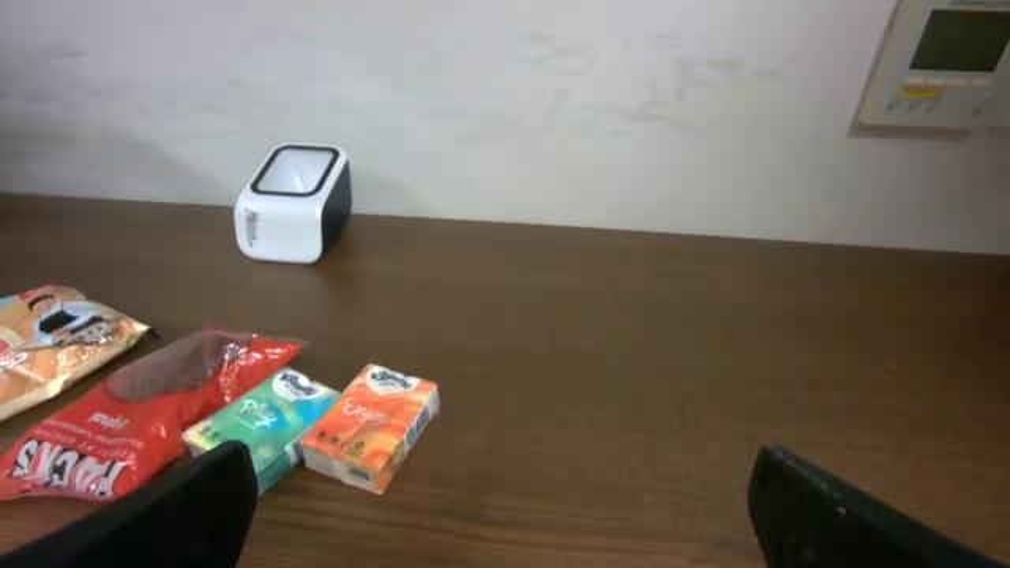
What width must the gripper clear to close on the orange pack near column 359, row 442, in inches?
About 2.0 in.
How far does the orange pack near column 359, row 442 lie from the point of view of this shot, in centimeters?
The depth is 28.1 cm.
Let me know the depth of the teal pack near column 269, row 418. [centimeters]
I'd estimate 29.1 cm.
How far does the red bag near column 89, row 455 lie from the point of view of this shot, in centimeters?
The camera is 26.4 cm from the red bag near column 89, row 455.
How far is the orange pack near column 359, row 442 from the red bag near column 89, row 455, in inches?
About 5.4 in apart.
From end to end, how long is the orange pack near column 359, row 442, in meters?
That's around 0.071 m.
